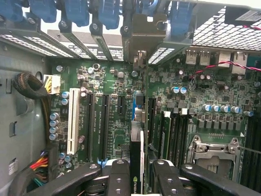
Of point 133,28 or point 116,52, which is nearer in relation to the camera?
point 133,28

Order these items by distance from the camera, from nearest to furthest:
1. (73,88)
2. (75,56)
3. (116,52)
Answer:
(116,52)
(75,56)
(73,88)

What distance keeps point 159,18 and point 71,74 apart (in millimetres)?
151

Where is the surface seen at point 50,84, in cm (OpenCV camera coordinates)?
(-9.4, -1.8, 19.0)

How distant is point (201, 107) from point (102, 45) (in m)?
0.160

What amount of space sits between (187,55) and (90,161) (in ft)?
0.624

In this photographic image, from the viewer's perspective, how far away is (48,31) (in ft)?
0.359

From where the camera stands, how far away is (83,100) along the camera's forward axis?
0.215 metres

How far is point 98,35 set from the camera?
4.23 inches

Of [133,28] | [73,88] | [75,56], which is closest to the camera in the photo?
[133,28]

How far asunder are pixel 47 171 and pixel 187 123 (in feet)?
0.630

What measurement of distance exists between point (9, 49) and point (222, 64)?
8.76 inches

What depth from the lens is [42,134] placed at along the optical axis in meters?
0.211

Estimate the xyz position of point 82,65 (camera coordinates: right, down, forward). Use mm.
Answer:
(-64, -46, 213)

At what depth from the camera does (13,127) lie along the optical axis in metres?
0.159

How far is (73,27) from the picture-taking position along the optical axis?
0.105 metres

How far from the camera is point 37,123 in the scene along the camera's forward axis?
0.200 m

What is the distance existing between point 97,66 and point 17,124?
11.2 centimetres

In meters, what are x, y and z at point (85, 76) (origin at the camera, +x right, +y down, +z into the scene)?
(-0.060, -0.032, 0.214)

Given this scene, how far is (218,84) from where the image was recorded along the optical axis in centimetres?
21.8

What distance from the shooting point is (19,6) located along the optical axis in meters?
0.095

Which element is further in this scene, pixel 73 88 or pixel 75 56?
pixel 73 88

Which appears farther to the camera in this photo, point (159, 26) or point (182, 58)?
point (182, 58)
